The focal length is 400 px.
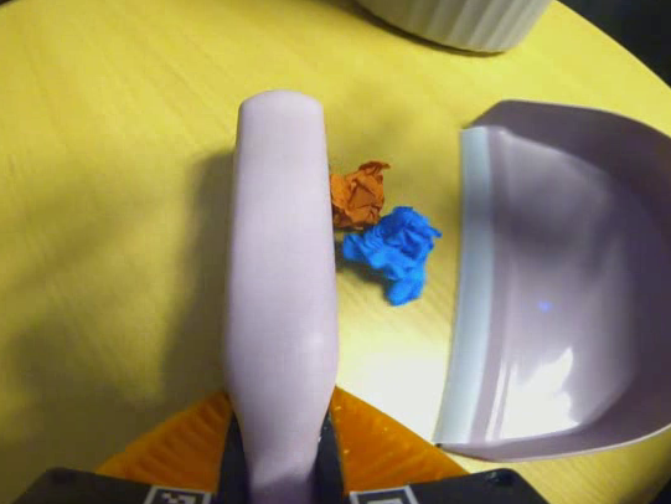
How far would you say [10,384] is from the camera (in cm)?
14.4

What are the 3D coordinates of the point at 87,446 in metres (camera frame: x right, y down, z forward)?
(-0.116, 0.114, 0.146)

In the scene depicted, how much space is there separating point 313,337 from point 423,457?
0.173 feet

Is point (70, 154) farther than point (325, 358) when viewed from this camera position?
Yes

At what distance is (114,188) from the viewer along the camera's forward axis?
0.191m

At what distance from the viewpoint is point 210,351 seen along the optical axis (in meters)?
0.175

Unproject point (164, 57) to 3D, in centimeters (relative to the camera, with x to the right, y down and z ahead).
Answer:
(-11.7, -15.3, 22.6)

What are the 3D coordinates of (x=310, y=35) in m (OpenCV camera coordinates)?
(-0.014, -0.187, 0.261)

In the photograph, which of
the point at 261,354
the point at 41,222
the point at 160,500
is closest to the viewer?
the point at 160,500

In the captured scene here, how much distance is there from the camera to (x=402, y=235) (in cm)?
17.9

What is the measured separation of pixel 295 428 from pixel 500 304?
0.148 m

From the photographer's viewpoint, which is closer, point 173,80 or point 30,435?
point 30,435

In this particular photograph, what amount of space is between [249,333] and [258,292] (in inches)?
0.54

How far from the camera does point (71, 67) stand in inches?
8.10

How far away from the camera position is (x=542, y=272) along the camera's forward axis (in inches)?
8.61

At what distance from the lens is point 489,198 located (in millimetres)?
230

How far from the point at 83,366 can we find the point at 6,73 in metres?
0.247

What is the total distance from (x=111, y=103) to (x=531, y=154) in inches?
11.30

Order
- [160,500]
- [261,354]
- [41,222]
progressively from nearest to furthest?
[160,500] → [261,354] → [41,222]

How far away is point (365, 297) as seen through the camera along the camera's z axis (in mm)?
198

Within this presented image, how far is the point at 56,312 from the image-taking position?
0.162 metres

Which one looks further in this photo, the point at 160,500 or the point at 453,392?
the point at 453,392

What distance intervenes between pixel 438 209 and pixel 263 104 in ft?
0.424
